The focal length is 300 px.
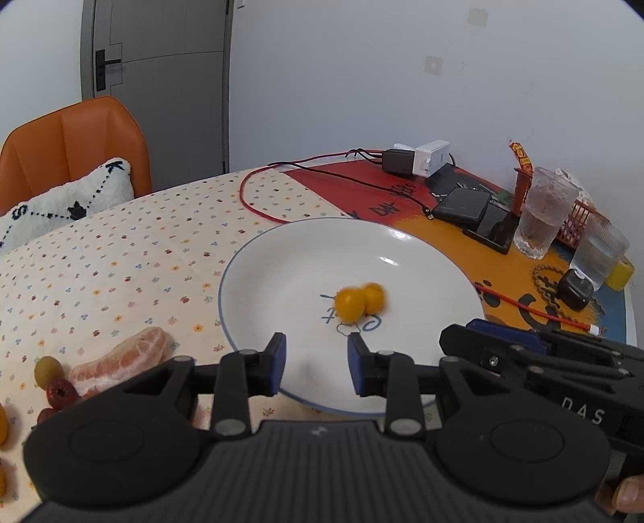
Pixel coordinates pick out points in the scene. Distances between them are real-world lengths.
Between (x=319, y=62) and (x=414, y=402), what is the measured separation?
1.19 metres

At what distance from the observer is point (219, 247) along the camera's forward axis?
0.31 metres

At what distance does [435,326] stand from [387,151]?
40.2cm

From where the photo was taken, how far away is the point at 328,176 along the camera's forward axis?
1.622 ft

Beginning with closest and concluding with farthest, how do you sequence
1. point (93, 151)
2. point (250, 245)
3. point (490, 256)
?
1. point (250, 245)
2. point (490, 256)
3. point (93, 151)

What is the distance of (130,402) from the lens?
0.196 feet

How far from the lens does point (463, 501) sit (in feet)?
0.12

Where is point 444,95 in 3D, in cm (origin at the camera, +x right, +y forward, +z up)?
(33.4, 65.0, 46.1)

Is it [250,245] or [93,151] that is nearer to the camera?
[250,245]

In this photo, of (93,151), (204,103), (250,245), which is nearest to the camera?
(250,245)

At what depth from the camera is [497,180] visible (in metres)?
0.63

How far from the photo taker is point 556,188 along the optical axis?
0.29m

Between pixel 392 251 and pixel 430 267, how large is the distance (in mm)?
41

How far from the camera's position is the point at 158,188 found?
1.61 metres

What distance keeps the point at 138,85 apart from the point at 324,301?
1691 mm

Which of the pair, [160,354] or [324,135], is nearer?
[160,354]

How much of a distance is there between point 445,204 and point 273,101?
1.12m

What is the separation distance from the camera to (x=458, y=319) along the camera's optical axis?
22.0 centimetres

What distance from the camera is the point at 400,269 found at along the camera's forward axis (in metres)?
0.28

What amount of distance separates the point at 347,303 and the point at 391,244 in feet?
0.33

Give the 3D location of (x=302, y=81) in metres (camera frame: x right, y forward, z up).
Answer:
(-0.068, 1.045, 0.759)

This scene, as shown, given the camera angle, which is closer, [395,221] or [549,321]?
[549,321]

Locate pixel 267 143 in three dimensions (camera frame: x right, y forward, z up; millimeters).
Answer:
(-258, 1400, 630)
